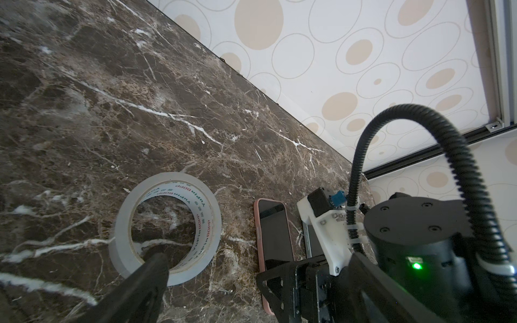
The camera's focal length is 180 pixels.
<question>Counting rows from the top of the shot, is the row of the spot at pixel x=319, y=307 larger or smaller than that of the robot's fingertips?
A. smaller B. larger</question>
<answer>B.</answer>
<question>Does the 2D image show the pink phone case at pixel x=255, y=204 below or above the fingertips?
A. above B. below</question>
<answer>A.</answer>
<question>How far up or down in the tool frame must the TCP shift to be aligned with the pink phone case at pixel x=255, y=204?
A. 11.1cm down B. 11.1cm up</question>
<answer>A.</answer>
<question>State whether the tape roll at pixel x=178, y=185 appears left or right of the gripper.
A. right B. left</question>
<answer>B.</answer>
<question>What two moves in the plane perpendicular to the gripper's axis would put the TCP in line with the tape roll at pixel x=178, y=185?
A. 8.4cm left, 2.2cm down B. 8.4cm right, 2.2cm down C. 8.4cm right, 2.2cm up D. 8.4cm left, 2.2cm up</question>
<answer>A.</answer>
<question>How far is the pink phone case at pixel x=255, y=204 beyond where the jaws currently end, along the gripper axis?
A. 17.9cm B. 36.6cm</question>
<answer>A.</answer>
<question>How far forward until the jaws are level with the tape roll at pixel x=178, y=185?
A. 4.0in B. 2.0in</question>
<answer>A.</answer>
